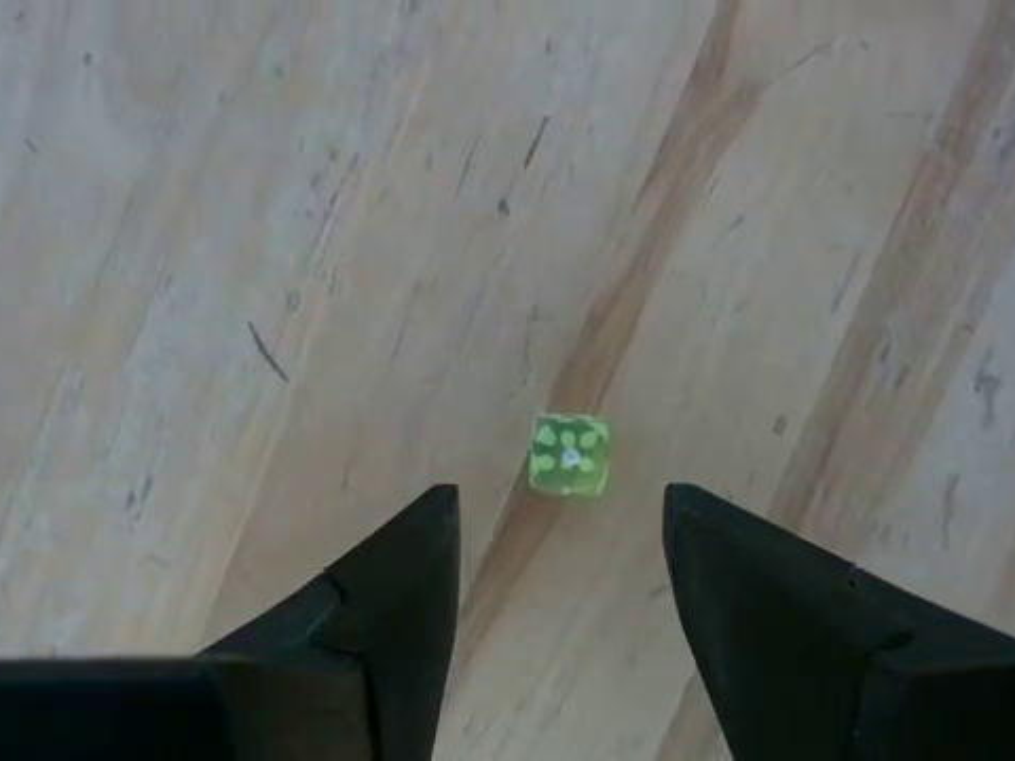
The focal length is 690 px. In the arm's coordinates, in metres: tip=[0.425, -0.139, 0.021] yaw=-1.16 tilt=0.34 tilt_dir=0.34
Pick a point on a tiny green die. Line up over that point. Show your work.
Tiny green die: pixel (569, 457)
Where the gripper would land: (549, 485)
Offset right in the picture ≈ 0.003 m
Offset up in the picture ≈ 0.005 m
Picture right, in the arm's axes = (cos(yaw), sin(yaw)) = (cos(-1.16), sin(-1.16)) = (0.399, -0.917)
Picture up, in the arm's axes = (-sin(yaw), cos(yaw)) = (0.917, 0.399)
Move = offset right × picture right + offset up × picture up = 0.003 × (0.399, -0.917) + 0.005 × (0.917, 0.399) = (0.006, -0.001) m
New position = tip + move = (0.425, -0.139) + (0.006, -0.001) = (0.431, -0.140) m
Distance to move = √(0.006² + (-0.001)²) = 0.006 m
Lined up to begin with (within 0.02 m)? 0.006 < 0.02, so yes
